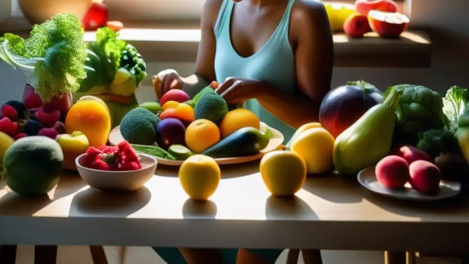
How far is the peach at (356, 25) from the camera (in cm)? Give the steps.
Opposite edges: (343, 28), (370, 28)
Real span ~ 10.2 cm
Apparent span = 370 - 343 = 27 px
Focal length ~ 730 px
Distance = focal length * real span / apparent span = 730 * 10.2 / 27 = 275.8 cm
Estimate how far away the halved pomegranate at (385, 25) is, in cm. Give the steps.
Opposite edges: (367, 17), (409, 21)
Real span ~ 15.6 cm
Apparent span = sqrt((409 - 367)**2 + (21 - 17)**2) = 42 px
Distance = focal length * real span / apparent span = 730 * 15.6 / 42 = 271.1 cm
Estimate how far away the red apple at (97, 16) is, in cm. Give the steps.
Opposite edges: (95, 2), (95, 30)
Real span ~ 11.0 cm
Apparent span = 30 - 2 = 28 px
Distance = focal length * real span / apparent span = 730 * 11.0 / 28 = 286.8 cm
